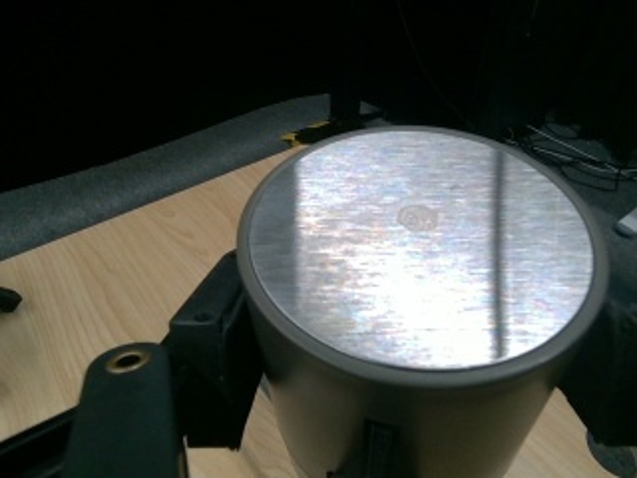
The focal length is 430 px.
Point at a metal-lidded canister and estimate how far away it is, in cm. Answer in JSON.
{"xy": [424, 253], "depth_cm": 6.8}
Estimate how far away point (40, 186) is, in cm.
136.0
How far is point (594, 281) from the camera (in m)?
0.06
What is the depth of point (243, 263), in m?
0.07
